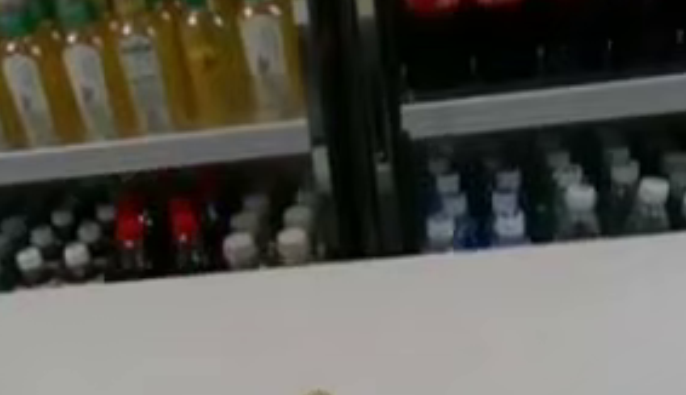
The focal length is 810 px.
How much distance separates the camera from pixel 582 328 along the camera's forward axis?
35.9 centimetres

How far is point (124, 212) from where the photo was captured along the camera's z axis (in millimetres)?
1054

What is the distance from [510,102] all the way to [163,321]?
58.2 cm

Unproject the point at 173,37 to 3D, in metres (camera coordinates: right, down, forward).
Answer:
(-0.196, -0.181, 0.942)

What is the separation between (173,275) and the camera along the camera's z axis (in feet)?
3.328

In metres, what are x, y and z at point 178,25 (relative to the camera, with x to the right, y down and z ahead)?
(-0.190, -0.194, 0.942)

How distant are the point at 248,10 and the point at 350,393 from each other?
0.657 meters

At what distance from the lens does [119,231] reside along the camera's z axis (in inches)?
39.88

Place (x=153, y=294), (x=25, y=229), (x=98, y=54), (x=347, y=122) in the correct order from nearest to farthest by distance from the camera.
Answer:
(x=153, y=294) < (x=347, y=122) < (x=98, y=54) < (x=25, y=229)

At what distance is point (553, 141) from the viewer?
3.603 feet

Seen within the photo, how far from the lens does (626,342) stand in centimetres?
34.4

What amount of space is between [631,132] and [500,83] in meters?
0.295

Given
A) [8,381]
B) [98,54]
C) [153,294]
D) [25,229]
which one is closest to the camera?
[8,381]

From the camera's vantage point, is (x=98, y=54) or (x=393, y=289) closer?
(x=393, y=289)

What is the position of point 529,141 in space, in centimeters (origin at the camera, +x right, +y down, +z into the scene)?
(25.1, -7.2, 112.0)

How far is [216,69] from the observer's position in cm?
94.4

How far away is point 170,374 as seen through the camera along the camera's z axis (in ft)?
1.192

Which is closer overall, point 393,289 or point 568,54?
point 393,289

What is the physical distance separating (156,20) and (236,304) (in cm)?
60.0

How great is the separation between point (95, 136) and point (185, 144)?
121mm

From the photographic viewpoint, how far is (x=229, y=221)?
1085 millimetres

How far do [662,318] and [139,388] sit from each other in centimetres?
23.7

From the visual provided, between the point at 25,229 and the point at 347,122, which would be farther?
the point at 25,229
